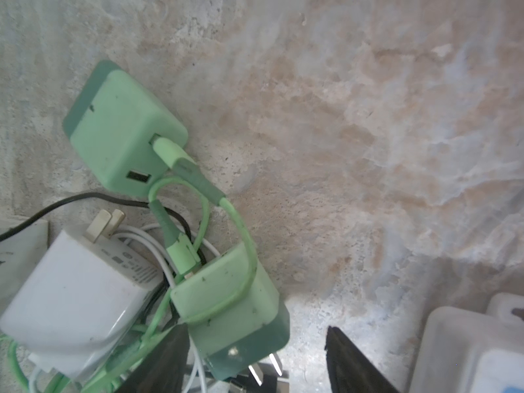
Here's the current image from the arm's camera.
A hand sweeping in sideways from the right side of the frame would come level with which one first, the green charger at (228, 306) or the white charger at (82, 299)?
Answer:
The green charger.
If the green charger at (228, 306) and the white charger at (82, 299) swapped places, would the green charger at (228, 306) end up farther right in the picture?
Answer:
No.
